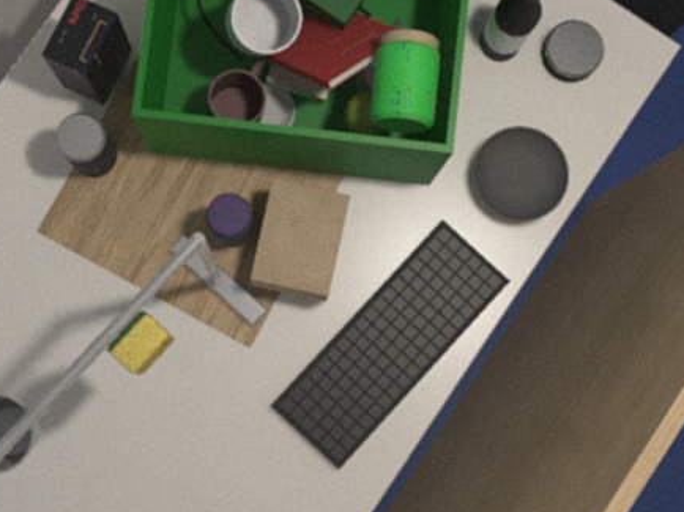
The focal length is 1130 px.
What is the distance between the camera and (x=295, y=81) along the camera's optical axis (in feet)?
5.203

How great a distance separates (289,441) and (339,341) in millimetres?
157

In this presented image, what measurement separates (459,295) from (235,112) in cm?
40.7

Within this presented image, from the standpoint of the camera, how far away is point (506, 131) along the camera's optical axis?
161.5 cm

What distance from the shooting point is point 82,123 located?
1487 millimetres

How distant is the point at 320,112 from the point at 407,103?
251 mm

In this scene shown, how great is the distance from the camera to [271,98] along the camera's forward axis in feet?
5.324

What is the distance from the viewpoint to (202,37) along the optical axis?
1632 millimetres

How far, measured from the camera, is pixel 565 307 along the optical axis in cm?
206.2

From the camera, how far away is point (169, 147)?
155.8 cm

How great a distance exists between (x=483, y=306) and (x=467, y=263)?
6.4cm

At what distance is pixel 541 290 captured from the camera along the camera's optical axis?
7.993ft

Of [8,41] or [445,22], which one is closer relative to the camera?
[445,22]

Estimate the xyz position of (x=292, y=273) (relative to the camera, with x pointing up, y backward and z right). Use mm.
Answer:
(-23, -1512, -66)

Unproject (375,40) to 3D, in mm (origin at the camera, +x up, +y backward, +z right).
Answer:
(284, -1496, 44)

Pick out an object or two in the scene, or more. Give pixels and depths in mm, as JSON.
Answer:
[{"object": "mug", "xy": [238, 95], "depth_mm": 1600}]
